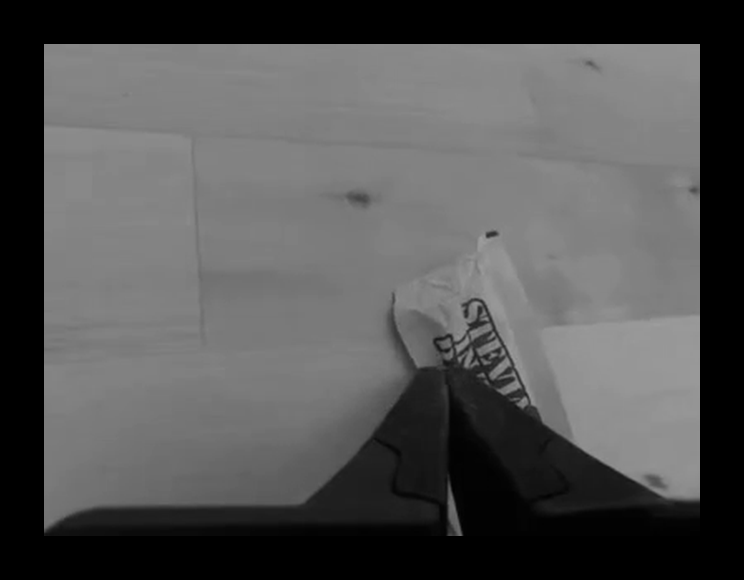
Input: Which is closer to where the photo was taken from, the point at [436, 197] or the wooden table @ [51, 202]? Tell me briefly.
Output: It's the wooden table @ [51, 202].
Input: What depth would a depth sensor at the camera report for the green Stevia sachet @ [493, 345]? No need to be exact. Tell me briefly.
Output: Roughly 12 cm.
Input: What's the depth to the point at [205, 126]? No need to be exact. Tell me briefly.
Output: It's about 12 cm away.
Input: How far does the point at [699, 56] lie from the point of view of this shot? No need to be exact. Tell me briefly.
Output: 20 cm from the camera.
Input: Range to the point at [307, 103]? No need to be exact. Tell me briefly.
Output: Around 13 cm.
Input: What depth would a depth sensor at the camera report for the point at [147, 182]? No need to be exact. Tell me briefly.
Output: The camera is 11 cm from the point at [147, 182].
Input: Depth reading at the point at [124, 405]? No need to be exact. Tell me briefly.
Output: Depth: 10 cm.
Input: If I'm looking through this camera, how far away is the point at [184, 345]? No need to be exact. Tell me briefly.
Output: Maybe 10 cm.
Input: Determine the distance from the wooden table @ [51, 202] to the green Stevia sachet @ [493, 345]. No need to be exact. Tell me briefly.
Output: 9 cm or so.
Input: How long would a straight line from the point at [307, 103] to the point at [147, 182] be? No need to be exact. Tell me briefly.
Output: Close to 4 cm.
